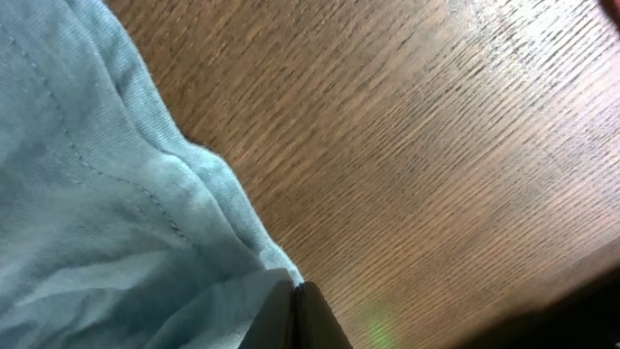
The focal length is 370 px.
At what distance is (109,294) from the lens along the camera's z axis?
0.390 ft

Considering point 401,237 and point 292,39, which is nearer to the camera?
point 292,39

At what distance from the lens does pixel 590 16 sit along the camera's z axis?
8.9 cm

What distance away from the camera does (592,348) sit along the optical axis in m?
0.15

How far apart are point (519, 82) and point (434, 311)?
0.312 feet

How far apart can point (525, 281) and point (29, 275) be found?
0.17 metres

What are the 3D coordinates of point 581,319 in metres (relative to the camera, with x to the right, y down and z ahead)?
(0.112, 0.060, 0.155)

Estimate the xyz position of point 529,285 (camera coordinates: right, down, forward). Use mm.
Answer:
(87, 44, 148)

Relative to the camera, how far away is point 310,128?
95 millimetres

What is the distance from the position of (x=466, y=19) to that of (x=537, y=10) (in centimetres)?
1.7

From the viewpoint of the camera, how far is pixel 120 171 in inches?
3.63

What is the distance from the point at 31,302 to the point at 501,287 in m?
0.17

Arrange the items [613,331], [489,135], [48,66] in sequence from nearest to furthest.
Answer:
[48,66], [489,135], [613,331]

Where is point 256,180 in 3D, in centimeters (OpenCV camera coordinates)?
(-1.5, 0.2, 10.2)

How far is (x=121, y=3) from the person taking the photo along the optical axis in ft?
0.24

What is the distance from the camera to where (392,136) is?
0.10 metres

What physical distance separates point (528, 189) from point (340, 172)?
0.06 meters

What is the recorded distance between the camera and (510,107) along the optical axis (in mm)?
100

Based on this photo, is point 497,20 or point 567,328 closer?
point 497,20

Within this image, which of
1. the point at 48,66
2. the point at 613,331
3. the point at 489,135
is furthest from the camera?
the point at 613,331

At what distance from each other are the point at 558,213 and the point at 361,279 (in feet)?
0.23

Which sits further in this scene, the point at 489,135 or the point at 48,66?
the point at 489,135

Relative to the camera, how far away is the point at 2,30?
72mm
